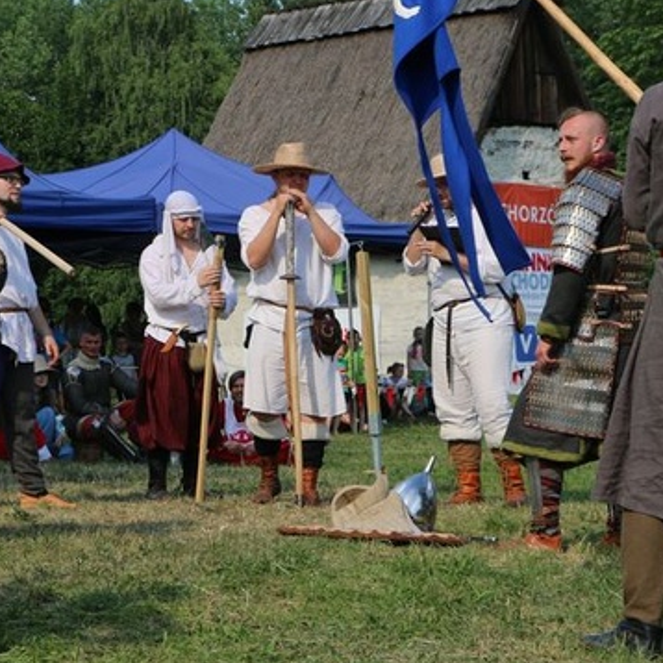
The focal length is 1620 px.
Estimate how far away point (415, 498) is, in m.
6.891
